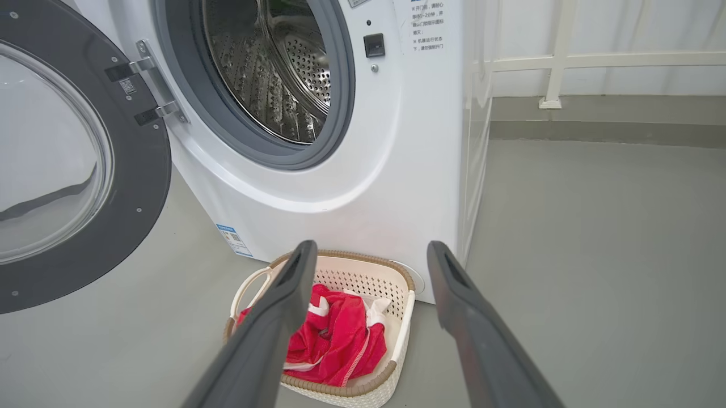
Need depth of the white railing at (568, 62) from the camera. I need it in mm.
892 mm
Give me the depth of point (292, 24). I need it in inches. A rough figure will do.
24 in
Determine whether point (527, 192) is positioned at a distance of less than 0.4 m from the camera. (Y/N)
N
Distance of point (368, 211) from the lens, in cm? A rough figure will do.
45 cm
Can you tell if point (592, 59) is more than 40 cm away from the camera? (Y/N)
Y
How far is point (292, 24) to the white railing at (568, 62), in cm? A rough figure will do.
89 cm
